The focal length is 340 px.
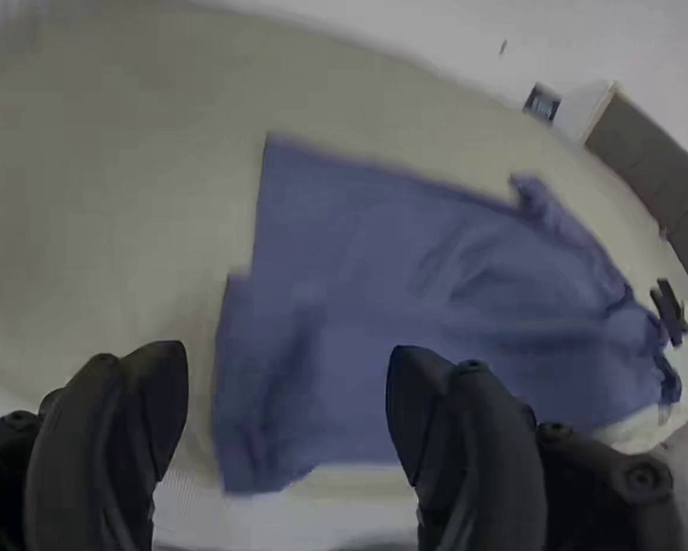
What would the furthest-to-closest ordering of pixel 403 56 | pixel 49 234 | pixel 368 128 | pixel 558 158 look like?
pixel 403 56, pixel 558 158, pixel 368 128, pixel 49 234

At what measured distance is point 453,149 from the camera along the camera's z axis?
0.544 meters

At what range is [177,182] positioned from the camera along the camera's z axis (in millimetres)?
280

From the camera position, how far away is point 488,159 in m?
0.583

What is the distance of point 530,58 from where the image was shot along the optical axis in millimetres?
1013

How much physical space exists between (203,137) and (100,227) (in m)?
0.164

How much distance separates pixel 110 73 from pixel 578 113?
172.7 centimetres

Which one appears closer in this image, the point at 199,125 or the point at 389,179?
the point at 199,125

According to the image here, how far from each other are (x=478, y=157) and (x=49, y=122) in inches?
26.54

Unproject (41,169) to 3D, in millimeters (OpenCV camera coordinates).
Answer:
(-293, -89, 221)

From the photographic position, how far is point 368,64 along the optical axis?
75.6 cm

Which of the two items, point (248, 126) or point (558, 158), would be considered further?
point (558, 158)

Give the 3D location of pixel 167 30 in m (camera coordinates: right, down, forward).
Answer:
(-0.359, -0.501, 0.494)

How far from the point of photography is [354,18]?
0.903 metres

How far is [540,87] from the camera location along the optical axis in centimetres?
110.5

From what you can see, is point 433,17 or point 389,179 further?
point 433,17

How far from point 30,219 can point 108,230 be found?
7.8cm

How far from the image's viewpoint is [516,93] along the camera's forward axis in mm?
1132

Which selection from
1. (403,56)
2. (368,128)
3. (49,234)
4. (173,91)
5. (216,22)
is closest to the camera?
(49,234)

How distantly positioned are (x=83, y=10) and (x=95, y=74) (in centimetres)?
47.4

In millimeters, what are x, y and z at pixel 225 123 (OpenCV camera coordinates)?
(-142, -182, 357)

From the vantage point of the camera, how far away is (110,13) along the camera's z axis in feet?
1.577

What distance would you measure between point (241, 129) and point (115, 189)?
0.572ft
